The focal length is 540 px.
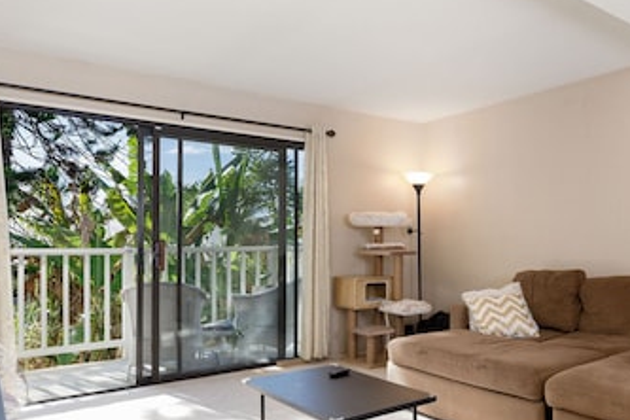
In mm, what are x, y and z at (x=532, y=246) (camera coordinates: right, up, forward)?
(1797, -301, 4167)

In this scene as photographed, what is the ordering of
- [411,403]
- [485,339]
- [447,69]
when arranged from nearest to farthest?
[411,403] → [485,339] → [447,69]

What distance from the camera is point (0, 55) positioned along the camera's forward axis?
12.8ft

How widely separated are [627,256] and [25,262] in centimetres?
483

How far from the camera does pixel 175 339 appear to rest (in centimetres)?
432

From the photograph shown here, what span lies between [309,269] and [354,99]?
152 centimetres

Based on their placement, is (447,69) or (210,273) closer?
(447,69)

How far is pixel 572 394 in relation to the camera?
7.23 feet

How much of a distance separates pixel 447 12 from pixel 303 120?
2125 millimetres

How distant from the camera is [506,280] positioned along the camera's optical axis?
14.4 ft

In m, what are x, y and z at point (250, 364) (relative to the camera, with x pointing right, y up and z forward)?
(-0.51, -1.32, 4.62)

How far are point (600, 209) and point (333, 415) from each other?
109 inches

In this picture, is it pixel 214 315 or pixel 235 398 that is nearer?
pixel 235 398

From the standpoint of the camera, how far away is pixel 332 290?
16.1ft

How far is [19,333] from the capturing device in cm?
488

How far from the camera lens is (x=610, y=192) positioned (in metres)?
3.61

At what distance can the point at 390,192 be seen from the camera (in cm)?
528

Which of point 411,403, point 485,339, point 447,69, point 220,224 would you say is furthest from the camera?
point 220,224

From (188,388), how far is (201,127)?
1971 mm

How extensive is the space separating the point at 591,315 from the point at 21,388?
12.3ft

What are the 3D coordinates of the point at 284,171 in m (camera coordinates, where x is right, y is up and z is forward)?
(-0.23, 0.32, 4.86)

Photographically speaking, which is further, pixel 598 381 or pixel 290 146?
pixel 290 146

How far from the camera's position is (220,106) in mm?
4541
